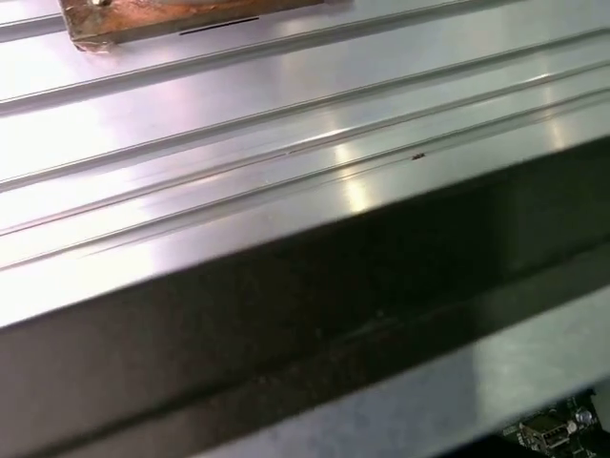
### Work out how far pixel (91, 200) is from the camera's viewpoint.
about 19.0 cm

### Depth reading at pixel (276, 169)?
about 20.7 cm

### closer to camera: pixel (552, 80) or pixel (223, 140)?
pixel (223, 140)

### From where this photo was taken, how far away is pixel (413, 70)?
about 22.6 cm

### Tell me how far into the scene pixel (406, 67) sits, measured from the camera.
about 22.5 cm

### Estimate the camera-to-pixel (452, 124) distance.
about 22.7 cm

